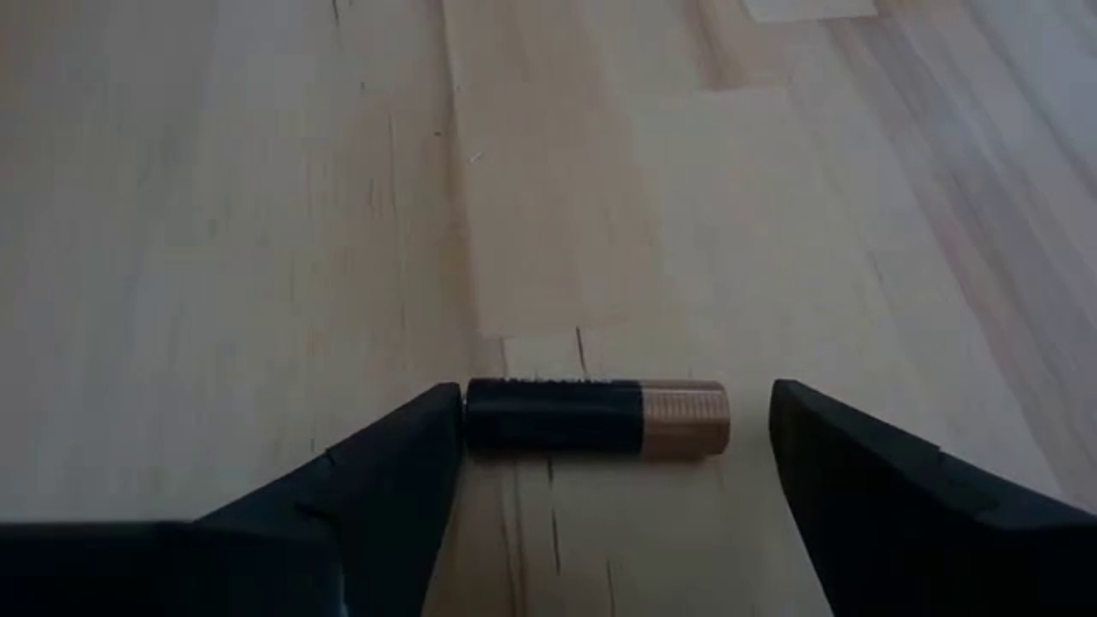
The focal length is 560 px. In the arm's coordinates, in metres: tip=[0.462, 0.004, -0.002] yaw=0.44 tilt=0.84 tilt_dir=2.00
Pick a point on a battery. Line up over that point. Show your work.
Battery: at (645, 419)
Where the gripper would land: (607, 404)
Error right in the image ~ 0.006 m
Error up in the image ~ -0.004 m
Image right, in the arm's axes = (cos(yaw), sin(yaw)) = (cos(0.44), sin(0.44)) = (0.905, 0.426)
Image up, in the arm's axes = (-sin(yaw), cos(yaw)) = (-0.426, 0.905)
Move = error right * image right + error up * image up = 0.006 * (0.905, 0.426) + (-0.004) * (-0.426, 0.905) = (0.007, -0.001) m
Goal = tip + move = (0.462, 0.004) + (0.007, -0.001) = (0.469, 0.003) m
Distance to move = sqrt(0.007**2 + (-0.001)**2) = 0.007 m
Lined up before moving (within 0.02 m)? 0.007 < 0.02, so yes
